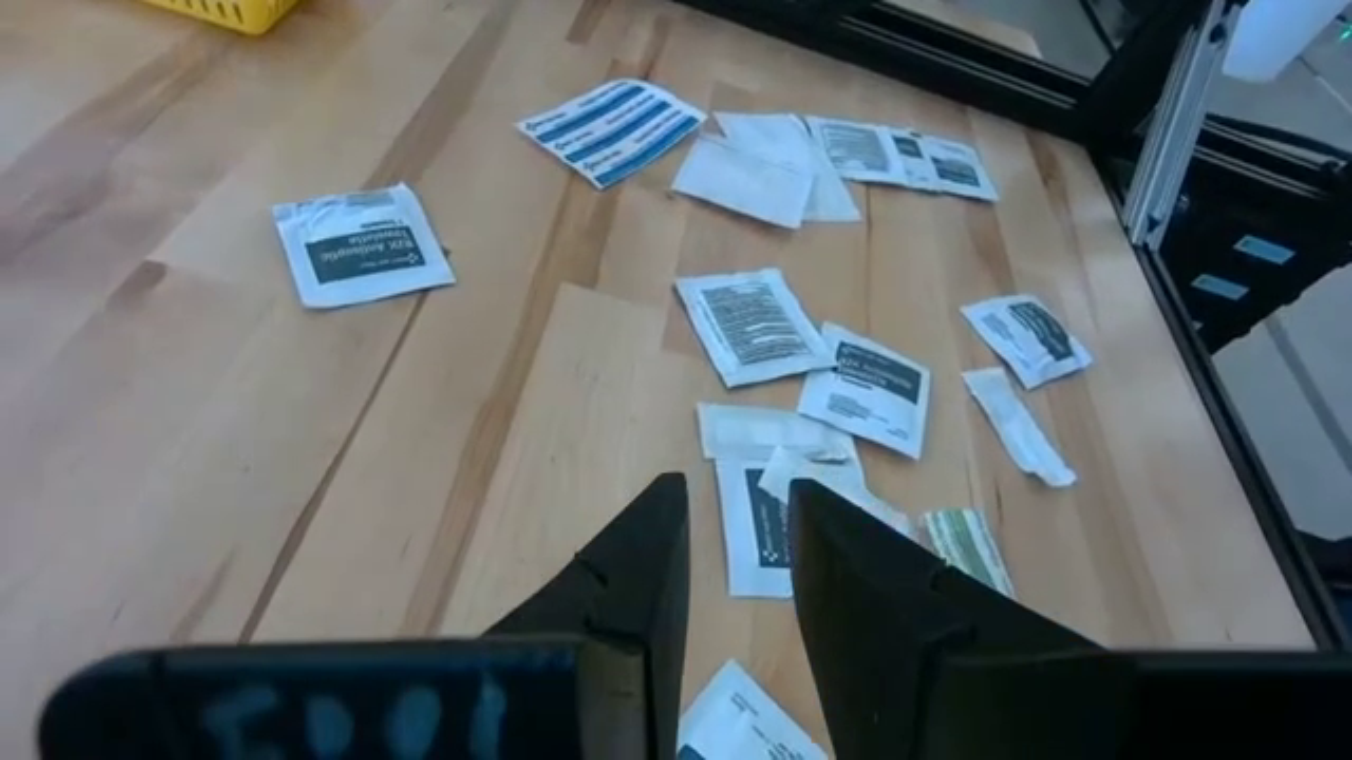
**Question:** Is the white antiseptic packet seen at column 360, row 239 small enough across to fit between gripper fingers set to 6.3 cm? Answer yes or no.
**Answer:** Yes

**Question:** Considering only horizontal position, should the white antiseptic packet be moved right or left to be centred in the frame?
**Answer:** Right

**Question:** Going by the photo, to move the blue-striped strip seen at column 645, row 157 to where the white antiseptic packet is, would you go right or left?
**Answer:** Left

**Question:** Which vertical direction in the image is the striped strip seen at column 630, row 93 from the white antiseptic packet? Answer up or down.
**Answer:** Up

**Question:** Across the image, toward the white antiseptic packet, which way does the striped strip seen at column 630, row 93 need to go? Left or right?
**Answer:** Left

